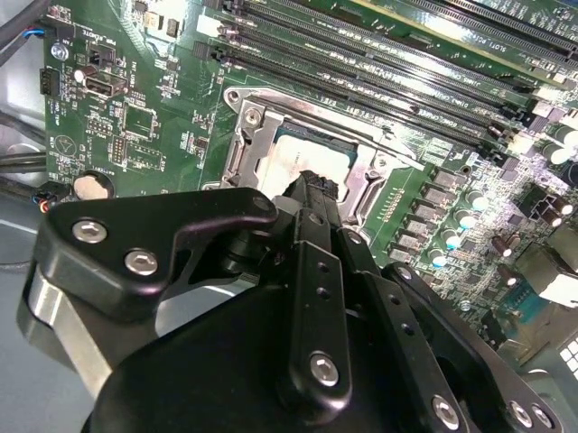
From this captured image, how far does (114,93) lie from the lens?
0.175 metres

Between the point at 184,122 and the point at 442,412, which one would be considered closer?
the point at 442,412

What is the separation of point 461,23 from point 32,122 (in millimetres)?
236

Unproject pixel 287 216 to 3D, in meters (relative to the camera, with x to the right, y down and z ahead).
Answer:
(0.000, 0.000, 0.121)

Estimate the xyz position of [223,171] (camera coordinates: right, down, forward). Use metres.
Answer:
(-0.034, -0.023, 0.195)

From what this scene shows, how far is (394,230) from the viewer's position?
208 mm

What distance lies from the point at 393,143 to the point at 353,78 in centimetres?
3.9

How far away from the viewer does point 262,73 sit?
17.1 centimetres

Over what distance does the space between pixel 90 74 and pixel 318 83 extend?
109 millimetres

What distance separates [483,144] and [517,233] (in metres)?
0.063

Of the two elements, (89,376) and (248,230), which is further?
(248,230)

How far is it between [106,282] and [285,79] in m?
0.135

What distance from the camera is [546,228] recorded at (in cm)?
19.9

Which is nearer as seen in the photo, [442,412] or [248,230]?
[442,412]

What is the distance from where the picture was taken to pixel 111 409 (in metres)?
0.049

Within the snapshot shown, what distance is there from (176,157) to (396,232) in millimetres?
132

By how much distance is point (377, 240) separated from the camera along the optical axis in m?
0.212

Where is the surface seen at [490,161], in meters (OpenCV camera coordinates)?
(0.097, -0.025, 0.170)

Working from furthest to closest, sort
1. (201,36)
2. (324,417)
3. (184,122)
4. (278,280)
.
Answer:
(184,122) > (201,36) > (278,280) > (324,417)

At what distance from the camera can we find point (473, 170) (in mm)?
186

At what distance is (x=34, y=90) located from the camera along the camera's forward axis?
20.0 centimetres

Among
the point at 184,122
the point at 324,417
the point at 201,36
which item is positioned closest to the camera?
the point at 324,417

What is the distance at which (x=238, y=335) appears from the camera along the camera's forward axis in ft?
0.230
